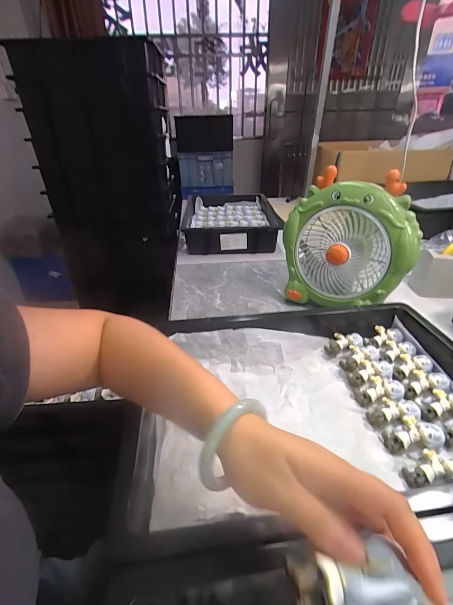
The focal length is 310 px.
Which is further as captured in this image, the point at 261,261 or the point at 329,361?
the point at 261,261

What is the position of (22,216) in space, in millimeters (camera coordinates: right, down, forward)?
(-1259, -531, 1894)

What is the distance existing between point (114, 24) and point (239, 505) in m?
2.744

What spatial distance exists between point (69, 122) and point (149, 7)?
1.614 meters

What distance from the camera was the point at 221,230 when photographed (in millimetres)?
906

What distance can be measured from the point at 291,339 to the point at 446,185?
1171mm

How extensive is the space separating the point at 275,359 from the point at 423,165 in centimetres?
116.1

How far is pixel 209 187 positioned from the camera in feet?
7.616

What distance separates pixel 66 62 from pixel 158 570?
120.8 cm

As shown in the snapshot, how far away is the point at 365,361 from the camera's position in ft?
1.516

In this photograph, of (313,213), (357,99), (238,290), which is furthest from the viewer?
(357,99)

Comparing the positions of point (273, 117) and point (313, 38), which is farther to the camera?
point (273, 117)

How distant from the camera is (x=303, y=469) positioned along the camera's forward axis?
178mm

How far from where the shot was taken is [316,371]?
47.1cm

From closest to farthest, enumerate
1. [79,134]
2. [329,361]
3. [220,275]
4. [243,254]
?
[329,361] < [220,275] < [243,254] < [79,134]

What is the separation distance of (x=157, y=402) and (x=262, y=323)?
251mm

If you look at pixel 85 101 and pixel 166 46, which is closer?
pixel 85 101

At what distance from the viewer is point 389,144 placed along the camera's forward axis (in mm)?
1336

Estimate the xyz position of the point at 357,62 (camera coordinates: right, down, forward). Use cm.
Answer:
(84.1, -153.7, 197.0)

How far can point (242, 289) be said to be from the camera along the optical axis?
76.4 cm

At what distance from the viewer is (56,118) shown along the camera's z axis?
3.323ft

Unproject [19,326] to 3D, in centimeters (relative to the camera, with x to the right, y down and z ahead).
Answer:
(-16.1, 1.9, 23.9)

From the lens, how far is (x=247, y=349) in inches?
18.88
